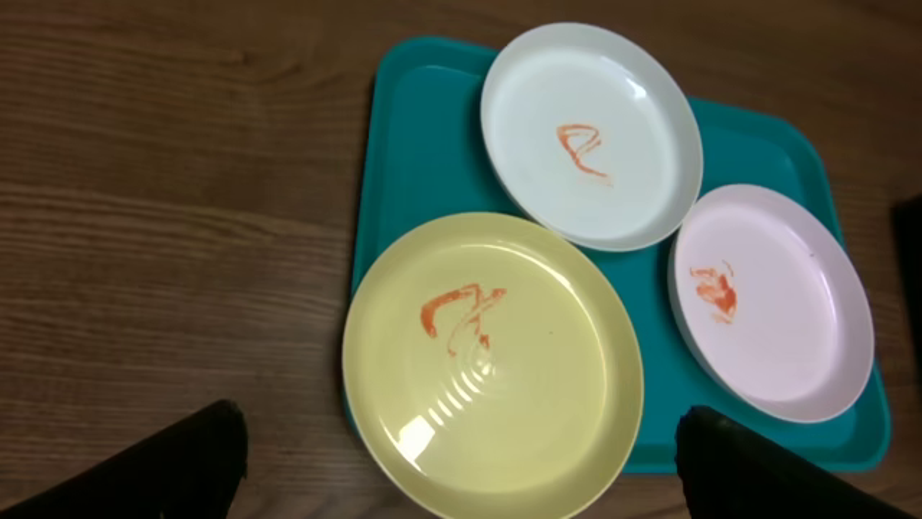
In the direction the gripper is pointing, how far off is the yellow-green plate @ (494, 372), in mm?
156 mm
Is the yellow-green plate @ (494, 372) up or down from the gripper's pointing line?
down
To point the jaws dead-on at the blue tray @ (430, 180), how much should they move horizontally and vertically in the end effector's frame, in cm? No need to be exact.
left by 2 cm / down by 2 cm
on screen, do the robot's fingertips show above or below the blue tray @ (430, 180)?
below
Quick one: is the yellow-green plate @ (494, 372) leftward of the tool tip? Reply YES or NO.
NO
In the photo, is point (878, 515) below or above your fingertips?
below
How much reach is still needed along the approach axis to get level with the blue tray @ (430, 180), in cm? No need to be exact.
25 cm
